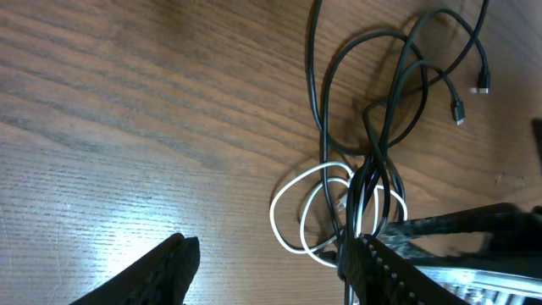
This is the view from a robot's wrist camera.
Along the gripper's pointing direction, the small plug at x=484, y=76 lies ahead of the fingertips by 9 in.
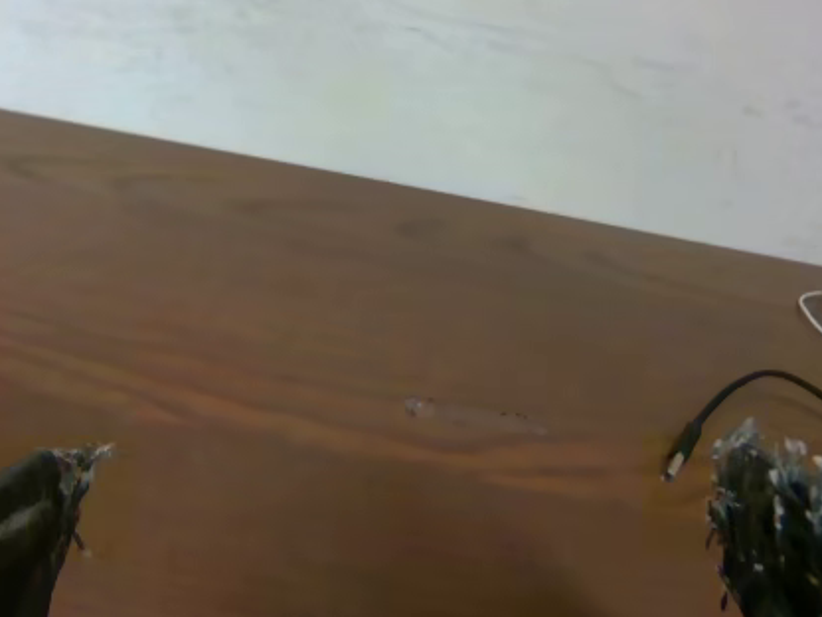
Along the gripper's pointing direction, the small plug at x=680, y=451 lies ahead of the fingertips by 9 in.
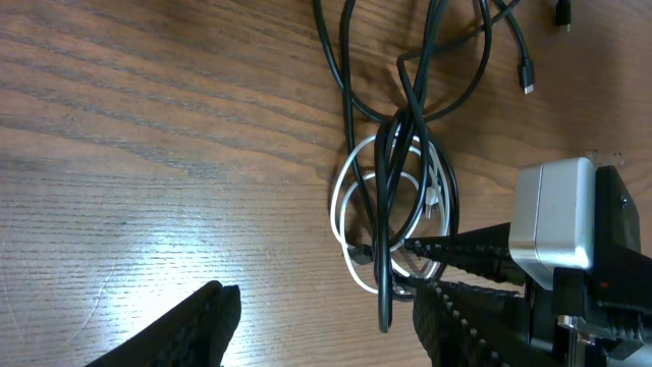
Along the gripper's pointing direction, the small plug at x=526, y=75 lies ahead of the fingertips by 9 in.
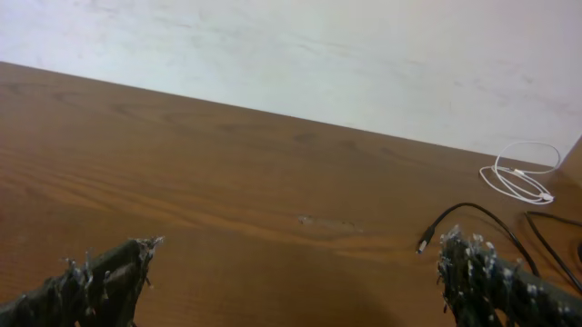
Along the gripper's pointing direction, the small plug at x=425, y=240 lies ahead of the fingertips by 9 in.
